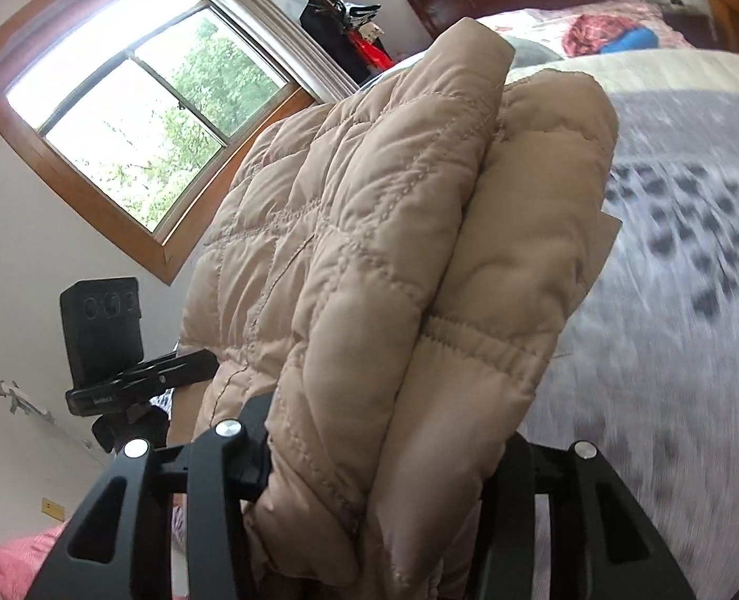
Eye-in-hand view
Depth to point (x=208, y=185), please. 1355 millimeters
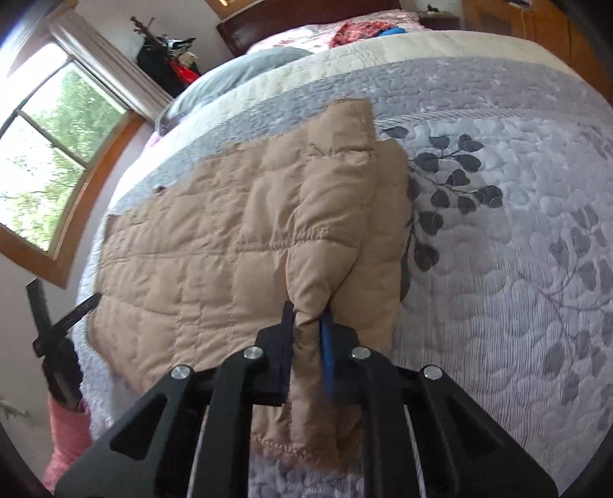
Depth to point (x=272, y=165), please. 183 millimeters
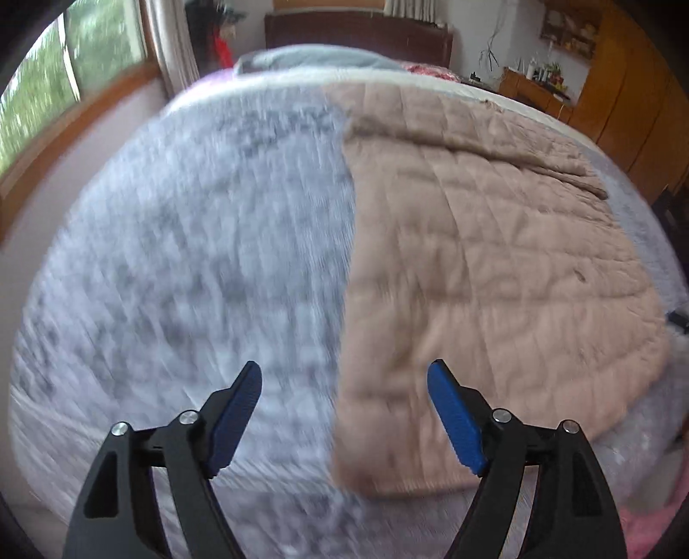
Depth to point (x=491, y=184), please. 223 millimeters
